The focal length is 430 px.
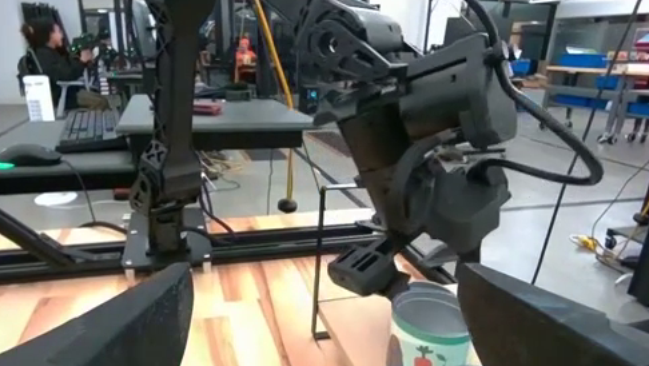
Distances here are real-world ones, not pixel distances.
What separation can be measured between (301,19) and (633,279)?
244.9 centimetres

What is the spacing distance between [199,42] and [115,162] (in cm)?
51.4

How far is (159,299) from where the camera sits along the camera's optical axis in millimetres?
81

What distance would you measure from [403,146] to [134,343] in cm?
30.8

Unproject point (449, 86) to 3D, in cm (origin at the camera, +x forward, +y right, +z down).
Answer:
(31.3, 8.6, -6.7)

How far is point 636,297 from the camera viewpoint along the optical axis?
2.172 m

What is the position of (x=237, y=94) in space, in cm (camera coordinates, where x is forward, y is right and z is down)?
(133.8, -27.2, -27.4)

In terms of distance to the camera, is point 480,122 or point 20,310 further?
point 20,310

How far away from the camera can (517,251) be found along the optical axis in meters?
2.625

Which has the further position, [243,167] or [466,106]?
[243,167]

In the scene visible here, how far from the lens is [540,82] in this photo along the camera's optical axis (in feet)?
16.788

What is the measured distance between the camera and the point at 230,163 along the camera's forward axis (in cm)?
362.6

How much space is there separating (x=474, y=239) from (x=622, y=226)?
10.686 feet

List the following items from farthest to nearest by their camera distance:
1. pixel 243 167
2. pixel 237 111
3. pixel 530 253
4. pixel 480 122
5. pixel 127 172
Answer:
pixel 243 167
pixel 530 253
pixel 237 111
pixel 127 172
pixel 480 122

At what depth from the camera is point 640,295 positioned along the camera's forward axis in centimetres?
214.7

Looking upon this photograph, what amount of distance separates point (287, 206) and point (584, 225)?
8.566ft

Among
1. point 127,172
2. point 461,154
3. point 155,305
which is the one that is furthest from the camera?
point 127,172

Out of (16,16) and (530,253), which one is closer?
(530,253)

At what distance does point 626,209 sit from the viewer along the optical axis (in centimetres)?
331.1

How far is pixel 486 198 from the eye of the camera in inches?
13.33

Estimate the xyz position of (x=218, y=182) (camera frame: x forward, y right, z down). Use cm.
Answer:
(333.2, -83.1, -0.4)

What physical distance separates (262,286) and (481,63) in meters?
0.408

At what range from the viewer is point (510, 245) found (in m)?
2.723
